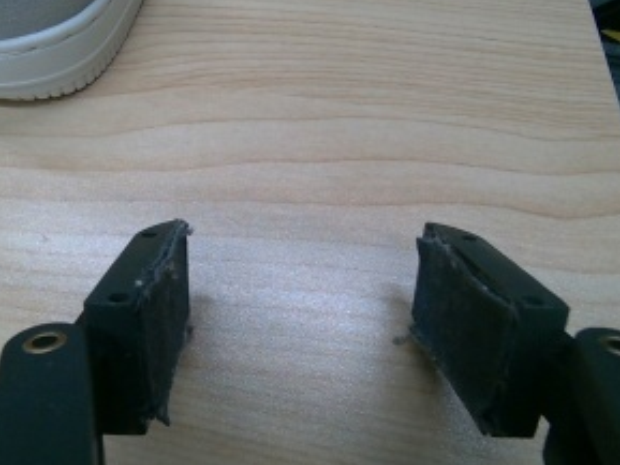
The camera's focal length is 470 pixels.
Prompt: Tell me how far into the scene the point at (183, 202) sits, measured from the camera. Tell me briefly.
Response: The camera is 12.0 cm from the point at (183, 202).

Prompt: If I'm looking through this camera, how far away is the point at (279, 455)? Tell me briefly.
Response: It's about 9.2 cm away.

Prompt: Find the distance between the point at (202, 262) and the camera. Tell me briefly.
Response: The camera is 11.2 cm from the point at (202, 262).

Prompt: Let me know the depth of the point at (470, 43). Tell me briefly.
Response: Its depth is about 16.2 cm.

Prompt: How far is the point at (161, 33) to the point at (200, 9)? Tell me briefly.
Response: My estimate is 1.8 cm.

Prompt: Give me the depth of the point at (200, 9). Tell me briefly.
Response: Around 16.1 cm.

Prompt: Please determine how far apart the point at (202, 262) and the point at (183, 202) are. Tell me briefly.
Response: Estimated: 1.9 cm.

Prompt: Compute the depth of the point at (161, 33) in camera coordinates. Tell me briefly.
Response: Close to 15.3 cm.

